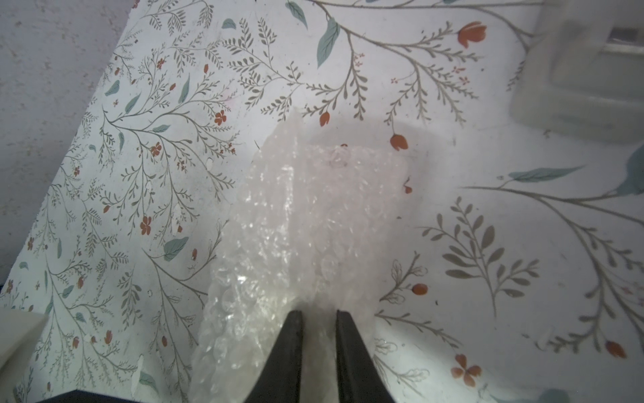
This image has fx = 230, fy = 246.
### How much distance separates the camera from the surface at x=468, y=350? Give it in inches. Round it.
4 inches

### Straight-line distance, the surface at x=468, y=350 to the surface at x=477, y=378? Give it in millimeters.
12 millimeters

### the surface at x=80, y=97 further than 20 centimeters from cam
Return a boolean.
True

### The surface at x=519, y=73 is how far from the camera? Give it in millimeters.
125 millimeters

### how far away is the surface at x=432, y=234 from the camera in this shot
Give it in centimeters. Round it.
13 centimeters

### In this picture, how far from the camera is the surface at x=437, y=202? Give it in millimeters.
129 millimeters

